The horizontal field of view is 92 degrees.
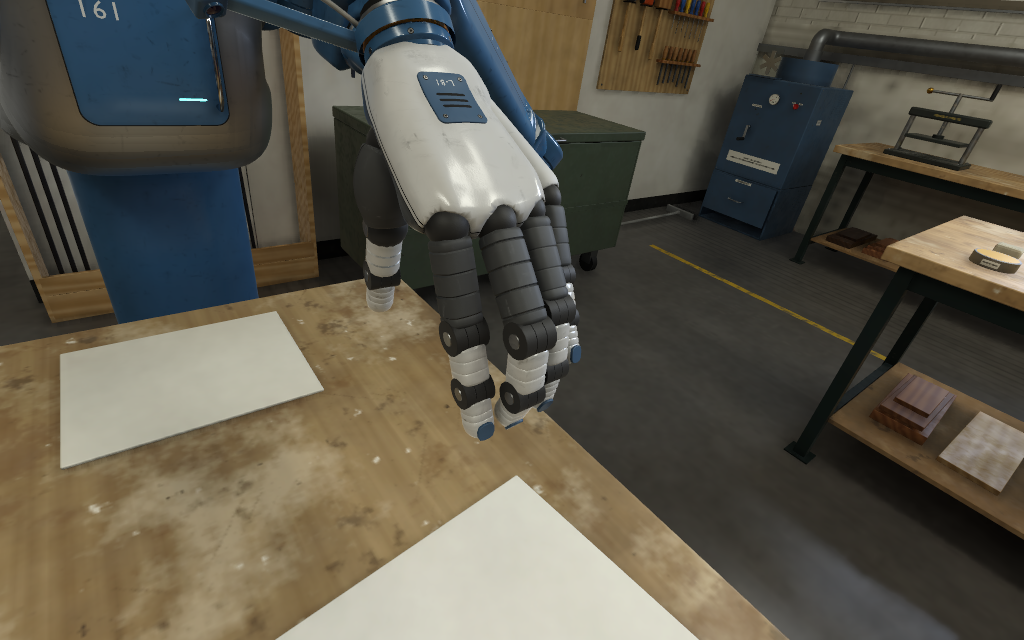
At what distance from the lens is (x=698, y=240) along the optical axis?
3.848m

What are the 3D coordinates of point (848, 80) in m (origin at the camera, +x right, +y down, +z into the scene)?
(2.617, -1.863, 3.833)

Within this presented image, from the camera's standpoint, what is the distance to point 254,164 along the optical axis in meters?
2.330

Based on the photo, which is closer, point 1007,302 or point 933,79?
point 1007,302

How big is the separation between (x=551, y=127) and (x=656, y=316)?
1132mm

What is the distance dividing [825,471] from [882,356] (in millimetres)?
1202

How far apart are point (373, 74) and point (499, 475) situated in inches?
15.15

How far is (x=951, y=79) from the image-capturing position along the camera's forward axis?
132.86 inches

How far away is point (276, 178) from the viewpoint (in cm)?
241.8

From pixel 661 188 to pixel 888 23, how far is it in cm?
189.0

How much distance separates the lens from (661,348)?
2411 mm

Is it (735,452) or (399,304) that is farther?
(735,452)

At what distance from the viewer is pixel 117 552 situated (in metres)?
0.397

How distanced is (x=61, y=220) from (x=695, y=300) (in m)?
3.073

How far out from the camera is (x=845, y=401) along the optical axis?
190.3cm

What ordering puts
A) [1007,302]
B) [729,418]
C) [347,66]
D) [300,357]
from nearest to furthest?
[300,357] → [347,66] → [1007,302] → [729,418]

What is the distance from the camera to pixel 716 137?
4527 millimetres

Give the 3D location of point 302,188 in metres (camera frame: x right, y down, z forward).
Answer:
(-1.014, -0.636, 2.385)

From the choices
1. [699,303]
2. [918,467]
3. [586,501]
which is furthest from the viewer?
[699,303]

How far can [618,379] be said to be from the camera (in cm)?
214.7

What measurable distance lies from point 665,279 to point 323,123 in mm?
2148

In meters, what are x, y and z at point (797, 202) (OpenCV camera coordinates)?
(2.383, -0.981, 4.114)
